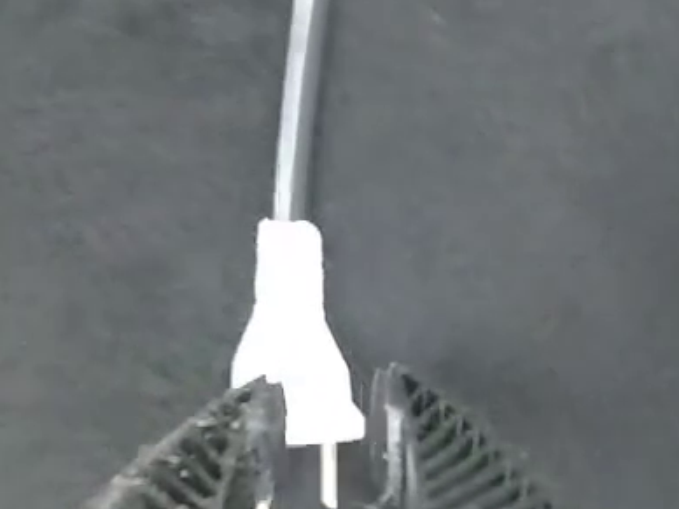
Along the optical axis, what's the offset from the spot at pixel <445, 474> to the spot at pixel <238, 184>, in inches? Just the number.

1.5

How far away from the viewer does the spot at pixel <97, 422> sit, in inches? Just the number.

5.5

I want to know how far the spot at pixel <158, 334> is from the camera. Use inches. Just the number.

5.5

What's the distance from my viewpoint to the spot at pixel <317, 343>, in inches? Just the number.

5.6

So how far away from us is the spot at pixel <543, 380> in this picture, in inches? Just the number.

6.1

